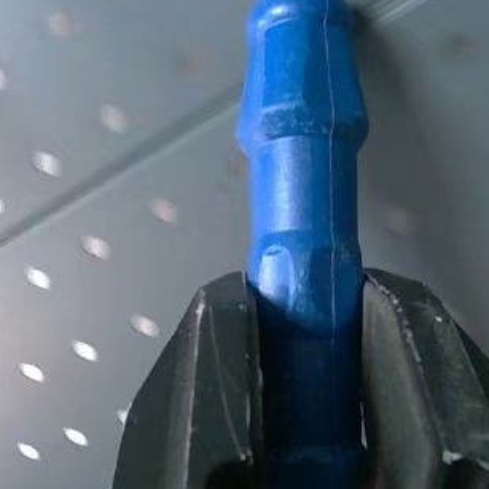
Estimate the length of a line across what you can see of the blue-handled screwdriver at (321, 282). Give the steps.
True size ~ 1.7 cm
Edges: (249, 283), (362, 282)
Size in pixels = sqrt((362 - 249)**2 + (283 - 282)**2) = 113 px
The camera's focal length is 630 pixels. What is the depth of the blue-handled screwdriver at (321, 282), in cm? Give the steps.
Depth = focal length * true size / size in pixels = 630 * 1.7 / 113 = 9.5 cm
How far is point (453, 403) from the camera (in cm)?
6.7
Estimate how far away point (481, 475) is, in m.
0.06
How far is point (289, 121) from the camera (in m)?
0.10
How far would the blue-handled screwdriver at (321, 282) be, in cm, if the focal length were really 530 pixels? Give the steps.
Depth = focal length * true size / size in pixels = 530 * 1.7 / 113 = 8.0 cm
